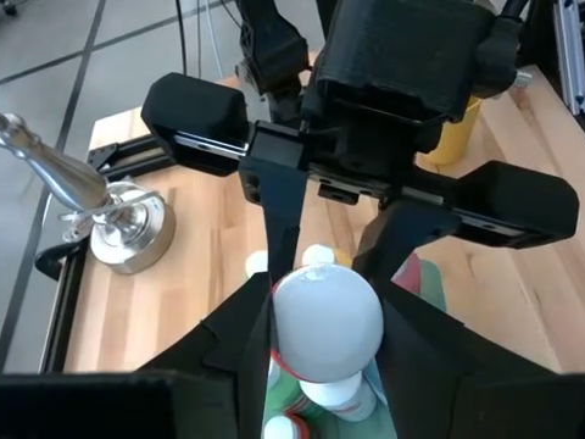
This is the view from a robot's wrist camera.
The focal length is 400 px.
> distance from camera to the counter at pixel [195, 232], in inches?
22.9 in
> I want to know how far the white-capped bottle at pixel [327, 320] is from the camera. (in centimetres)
8.8 cm
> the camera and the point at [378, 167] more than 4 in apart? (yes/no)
yes
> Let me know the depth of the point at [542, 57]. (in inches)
21.8 in
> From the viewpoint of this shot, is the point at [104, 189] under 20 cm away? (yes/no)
no
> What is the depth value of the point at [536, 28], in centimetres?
53.1 cm
